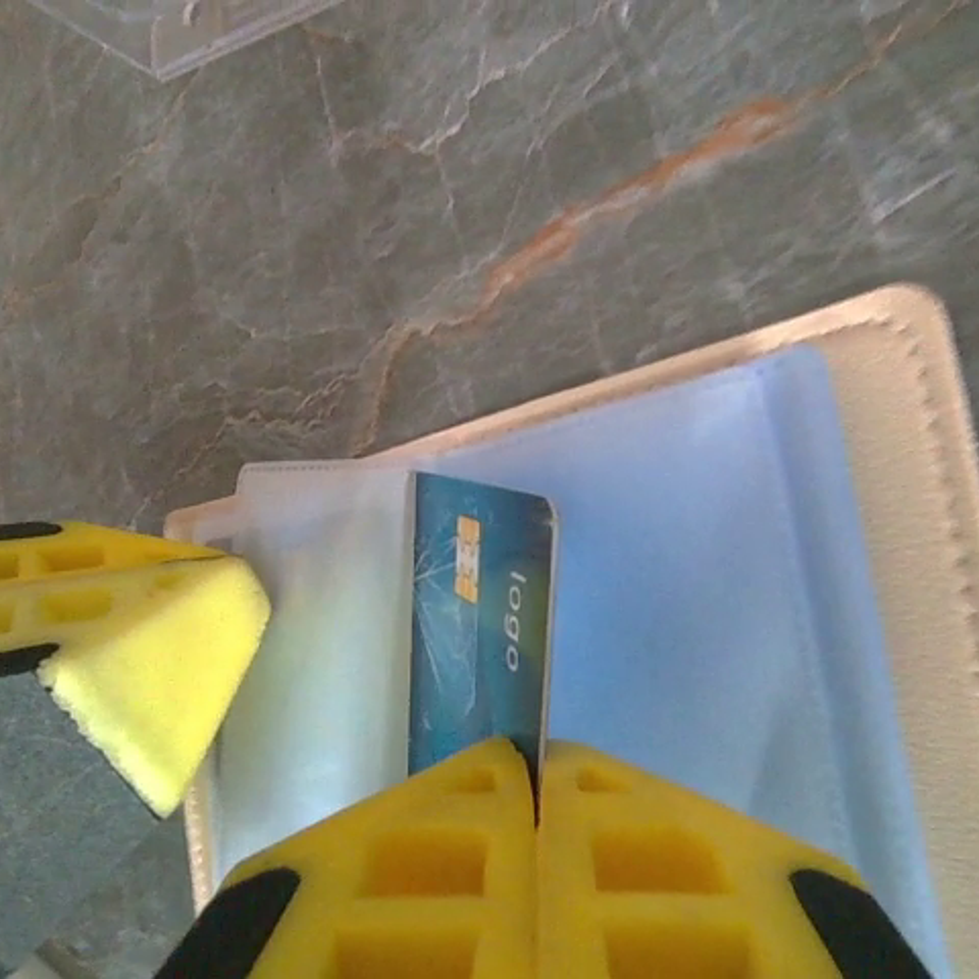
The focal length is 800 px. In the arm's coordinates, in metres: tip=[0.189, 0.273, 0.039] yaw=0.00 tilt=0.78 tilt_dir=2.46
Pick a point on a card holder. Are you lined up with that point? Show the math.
Card holder: at (943, 551)
Where the gripper would land if lowered vertically: (629, 742)
Gap right in the image ≈ 0.039 m
Gap up in the image ≈ 0.028 m
Image right, in the arm's axes = (cos(yaw), sin(yaw)) = (cos(0.00), sin(0.00)) = (1.000, 0.000)
Image up, in the arm's axes = (-sin(yaw), cos(yaw)) = (0.000, 1.000)
Move = gap right × image right + gap up × image up = 0.039 × (1.000, 0.000) + 0.028 × (0.000, 1.000) = (0.039, 0.028) m
Target = tip + move = (0.189, 0.273) + (0.039, 0.028) = (0.228, 0.301) m
Distance to move = √(0.039² + 0.028²) = 0.048 m
Lined up (within 0.02 m)? 0.048 ≥ 0.02, so no
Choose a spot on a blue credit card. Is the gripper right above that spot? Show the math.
Blue credit card: at (476, 612)
Where the gripper would land if lowered vertically: (629, 742)
Gap right in the image ≈ -0.015 m
Gap up in the image ≈ 0.018 m
Image right, in the arm's axes = (cos(yaw), sin(yaw)) = (cos(0.00), sin(0.00)) = (1.000, 0.000)
Image up, in the arm's axes = (-sin(yaw), cos(yaw)) = (0.000, 1.000)
Move = gap right × image right + gap up × image up = -0.015 × (1.000, 0.000) + 0.018 × (0.000, 1.000) = (-0.015, 0.018) m
Target = tip + move = (0.189, 0.273) + (-0.015, 0.018) = (0.174, 0.291) m
Distance to move = √((-0.015)² + 0.018²) = 0.023 m
Lined up (within 0.02 m)? 0.023 ≥ 0.02, so no
